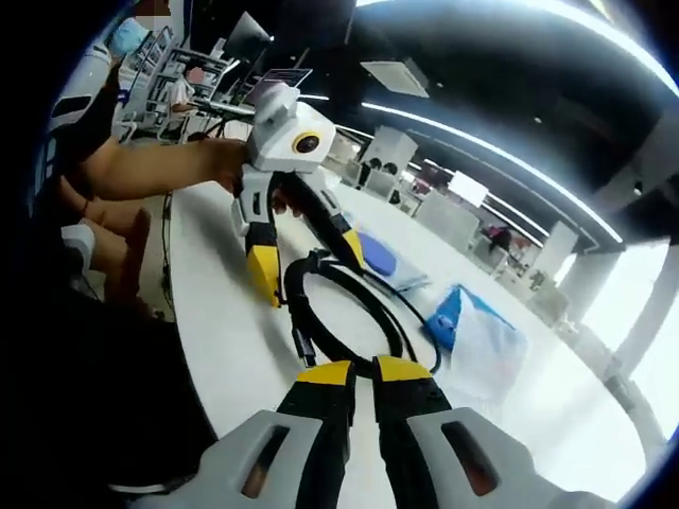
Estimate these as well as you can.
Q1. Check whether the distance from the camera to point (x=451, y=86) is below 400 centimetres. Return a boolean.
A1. True

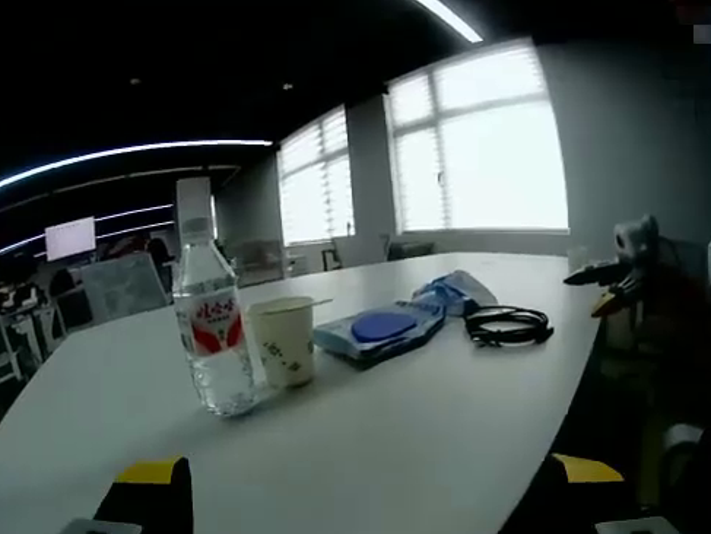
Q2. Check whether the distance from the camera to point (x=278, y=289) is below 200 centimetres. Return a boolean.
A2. True

